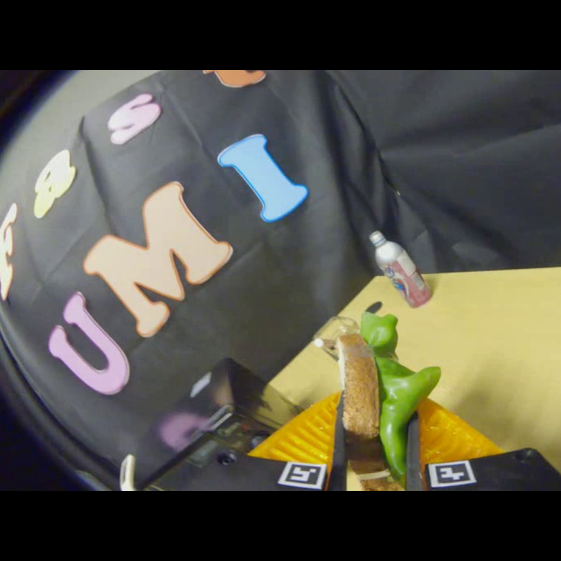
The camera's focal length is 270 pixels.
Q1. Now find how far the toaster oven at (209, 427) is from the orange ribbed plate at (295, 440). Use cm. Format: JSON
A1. {"result_cm": 21.0}

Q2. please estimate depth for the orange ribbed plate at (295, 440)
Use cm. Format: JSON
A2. {"result_cm": 8.9}

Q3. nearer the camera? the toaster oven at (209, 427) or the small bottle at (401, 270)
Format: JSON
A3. {"result": "toaster oven"}

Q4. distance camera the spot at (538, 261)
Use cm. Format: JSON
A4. {"result_cm": 58.6}

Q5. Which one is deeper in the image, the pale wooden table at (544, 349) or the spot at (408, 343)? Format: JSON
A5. {"result": "spot at (408, 343)"}

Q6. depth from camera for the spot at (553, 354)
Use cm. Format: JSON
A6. {"result_cm": 18.6}

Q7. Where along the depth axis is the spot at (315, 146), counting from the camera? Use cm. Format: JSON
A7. {"result_cm": 80.9}

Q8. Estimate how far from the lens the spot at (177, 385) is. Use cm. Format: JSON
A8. {"result_cm": 70.3}

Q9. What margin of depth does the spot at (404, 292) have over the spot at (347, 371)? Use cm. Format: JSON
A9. {"result_cm": 39.8}

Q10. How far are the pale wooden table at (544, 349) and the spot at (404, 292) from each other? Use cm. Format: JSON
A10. {"result_cm": 32.5}

